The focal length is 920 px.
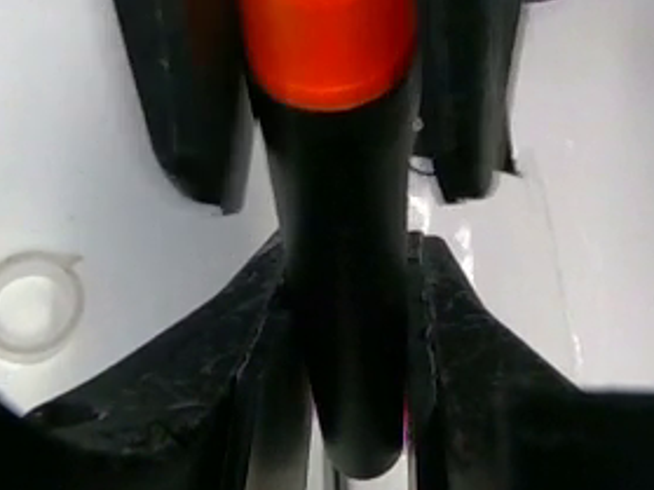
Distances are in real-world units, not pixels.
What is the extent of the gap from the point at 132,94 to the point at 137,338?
146 millimetres

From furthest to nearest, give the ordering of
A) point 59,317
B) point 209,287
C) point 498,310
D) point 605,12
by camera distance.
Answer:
point 605,12 > point 498,310 > point 209,287 > point 59,317

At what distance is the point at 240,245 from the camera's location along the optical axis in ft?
1.723

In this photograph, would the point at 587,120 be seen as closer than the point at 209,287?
No

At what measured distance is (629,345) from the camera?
582 millimetres

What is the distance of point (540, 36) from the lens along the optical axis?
0.663 meters

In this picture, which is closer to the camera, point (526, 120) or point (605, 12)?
point (526, 120)

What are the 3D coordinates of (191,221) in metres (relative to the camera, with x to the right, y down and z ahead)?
(-0.075, -0.014, 0.522)

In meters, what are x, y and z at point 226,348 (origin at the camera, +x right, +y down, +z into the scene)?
(-0.010, 0.010, 0.096)

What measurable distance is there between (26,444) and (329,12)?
50mm

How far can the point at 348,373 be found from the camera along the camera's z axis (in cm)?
12.4

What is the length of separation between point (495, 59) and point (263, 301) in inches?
1.81

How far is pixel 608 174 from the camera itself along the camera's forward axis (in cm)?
63.2

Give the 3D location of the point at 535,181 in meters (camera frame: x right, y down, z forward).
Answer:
(0.140, -0.043, 0.609)

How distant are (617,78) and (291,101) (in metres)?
0.632

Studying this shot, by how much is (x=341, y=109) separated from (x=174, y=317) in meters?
0.420

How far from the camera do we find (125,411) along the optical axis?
0.078 meters

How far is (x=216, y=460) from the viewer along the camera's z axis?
0.066 meters

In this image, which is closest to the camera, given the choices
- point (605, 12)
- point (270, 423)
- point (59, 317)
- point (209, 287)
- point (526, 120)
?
point (270, 423)

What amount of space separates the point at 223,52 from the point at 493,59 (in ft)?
0.085

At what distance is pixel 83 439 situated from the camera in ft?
0.227

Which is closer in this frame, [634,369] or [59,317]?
[59,317]

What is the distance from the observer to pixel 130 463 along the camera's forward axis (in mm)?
46
